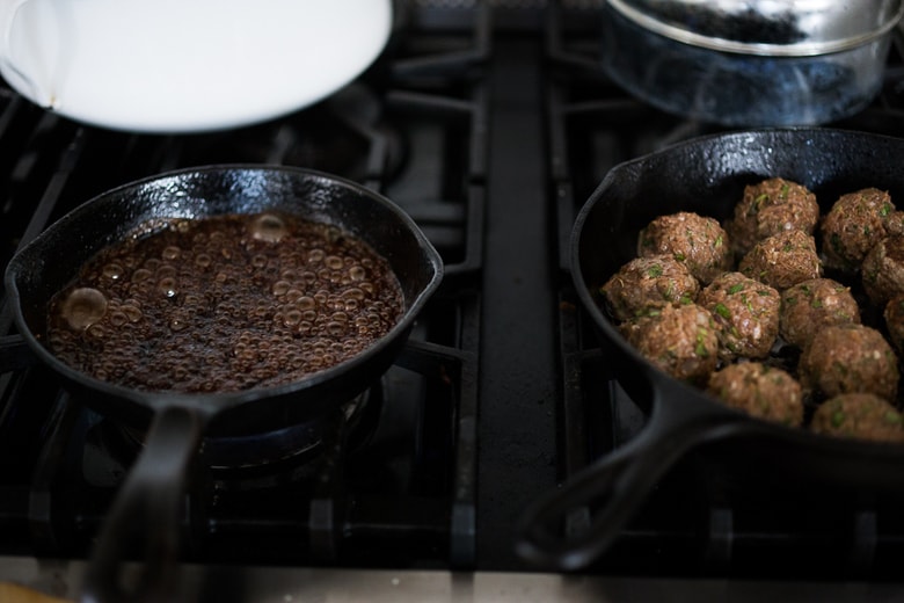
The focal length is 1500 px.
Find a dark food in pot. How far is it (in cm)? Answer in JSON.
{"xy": [225, 304], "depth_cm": 71.3}
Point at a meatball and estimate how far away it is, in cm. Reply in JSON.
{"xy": [649, 285], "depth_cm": 69.9}
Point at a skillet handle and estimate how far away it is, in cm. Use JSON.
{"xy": [618, 485], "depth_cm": 56.9}
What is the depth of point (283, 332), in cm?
69.1
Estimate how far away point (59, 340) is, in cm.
68.1
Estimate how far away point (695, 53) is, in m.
0.827
